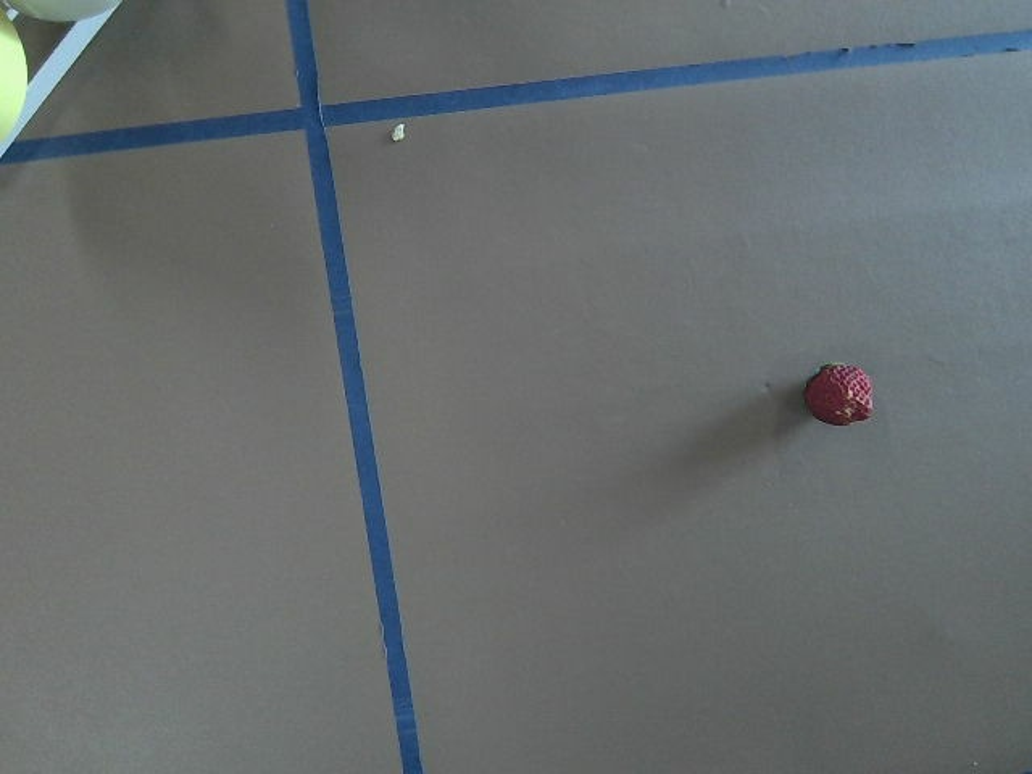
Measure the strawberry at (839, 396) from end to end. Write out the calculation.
Real size ≈ 3.0 cm
Edges: (839, 363), (839, 424)
Size in the image = 424 - 363 = 61 px
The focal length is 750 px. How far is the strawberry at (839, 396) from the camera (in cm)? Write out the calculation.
Distance from the camera = focal length · real size / size in the image = 750 · 3.0 / 61 = 36.9 cm
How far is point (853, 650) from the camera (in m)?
0.398
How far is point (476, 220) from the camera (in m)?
0.365
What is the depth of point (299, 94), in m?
0.354
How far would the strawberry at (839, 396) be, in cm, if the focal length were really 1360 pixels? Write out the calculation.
Distance from the camera = focal length · real size / size in the image = 1360 · 3.0 / 61 = 66.9 cm
